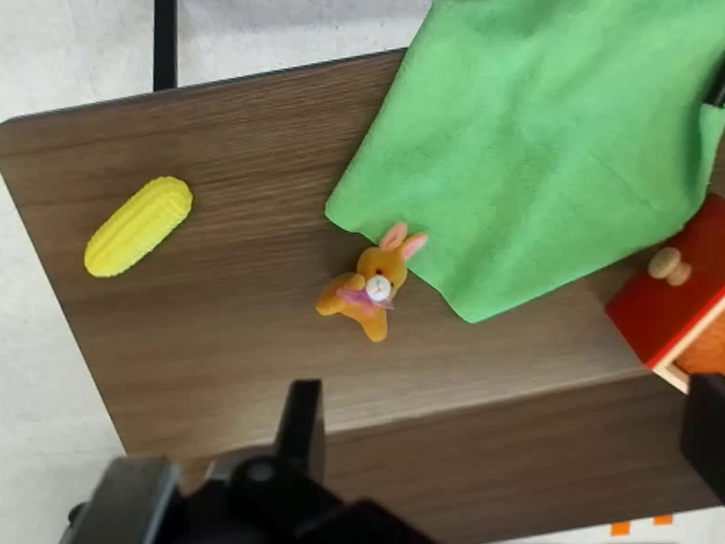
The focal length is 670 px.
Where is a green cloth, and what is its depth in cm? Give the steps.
Location: (541, 146)
Edges: (408, 47), (701, 203)
Apparent size = √((701 - 408)² + (203 - 47)²) = 332 px
Real size ≈ 21.6 cm
Depth = focal length · real size / apparent size = 670 · 21.6 / 332 = 43.6 cm
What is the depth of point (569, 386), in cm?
54.7
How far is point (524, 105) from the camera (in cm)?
42.9
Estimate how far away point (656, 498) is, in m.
0.62
